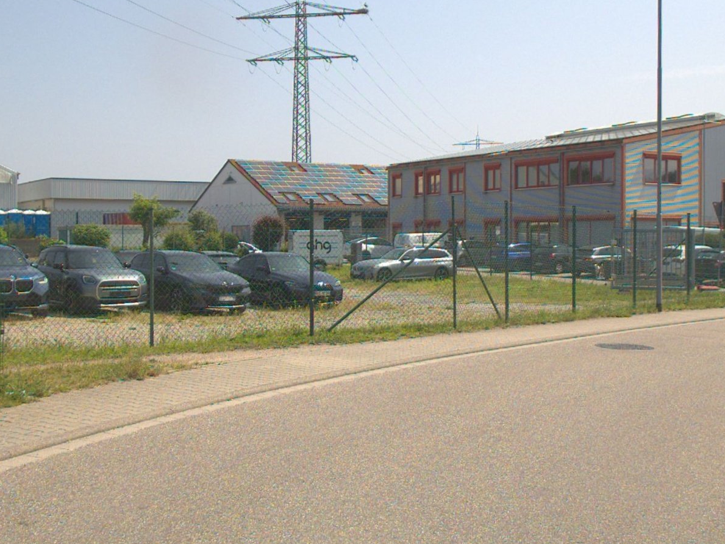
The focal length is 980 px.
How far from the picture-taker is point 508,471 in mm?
6816

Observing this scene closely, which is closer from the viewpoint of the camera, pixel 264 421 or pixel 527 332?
pixel 264 421

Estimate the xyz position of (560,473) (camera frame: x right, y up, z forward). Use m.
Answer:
(1.37, -1.33, 6.84)

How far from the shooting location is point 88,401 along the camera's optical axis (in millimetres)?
8837

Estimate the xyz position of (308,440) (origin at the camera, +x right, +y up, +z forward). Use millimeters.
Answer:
(-419, -1249, 7700)

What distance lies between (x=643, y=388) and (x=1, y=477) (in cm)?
698

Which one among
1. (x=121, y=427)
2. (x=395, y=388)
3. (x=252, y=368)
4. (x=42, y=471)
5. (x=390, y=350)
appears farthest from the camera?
(x=390, y=350)

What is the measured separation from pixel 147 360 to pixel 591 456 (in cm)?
623

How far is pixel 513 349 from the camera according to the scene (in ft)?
46.0

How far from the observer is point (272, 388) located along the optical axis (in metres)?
9.97

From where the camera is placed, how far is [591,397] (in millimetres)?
10115

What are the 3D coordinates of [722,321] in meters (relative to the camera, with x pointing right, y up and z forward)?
(7.13, -0.92, 19.55)

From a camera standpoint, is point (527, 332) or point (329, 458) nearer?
point (329, 458)

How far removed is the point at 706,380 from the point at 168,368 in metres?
6.14

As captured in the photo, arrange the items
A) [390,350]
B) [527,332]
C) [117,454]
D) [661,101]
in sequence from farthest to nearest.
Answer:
[661,101] > [527,332] > [390,350] > [117,454]

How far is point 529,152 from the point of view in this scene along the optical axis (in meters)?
58.3

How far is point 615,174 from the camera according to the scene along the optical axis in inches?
2075

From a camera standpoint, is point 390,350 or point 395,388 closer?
point 395,388

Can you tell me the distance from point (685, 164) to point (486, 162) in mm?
12334

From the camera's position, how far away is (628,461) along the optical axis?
7110 mm

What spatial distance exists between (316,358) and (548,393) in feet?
10.2

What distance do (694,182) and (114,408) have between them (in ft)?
169

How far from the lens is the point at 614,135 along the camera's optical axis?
2293 inches
